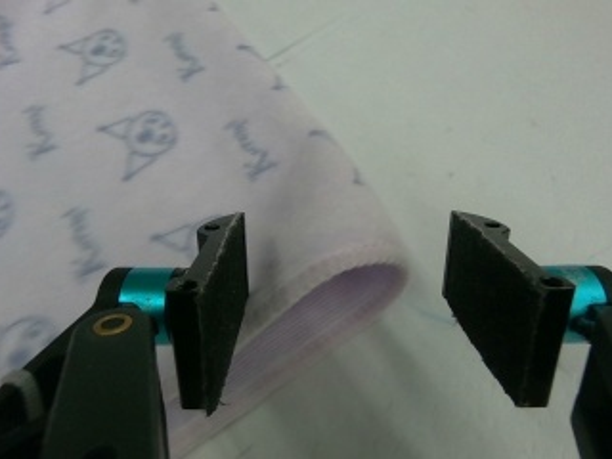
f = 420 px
pixel (331, 136) observed depth: 5.7 inches
pixel (524, 39)–pixel (331, 136) distance: 3.7 inches
pixel (492, 62) observed depth: 6.4 inches
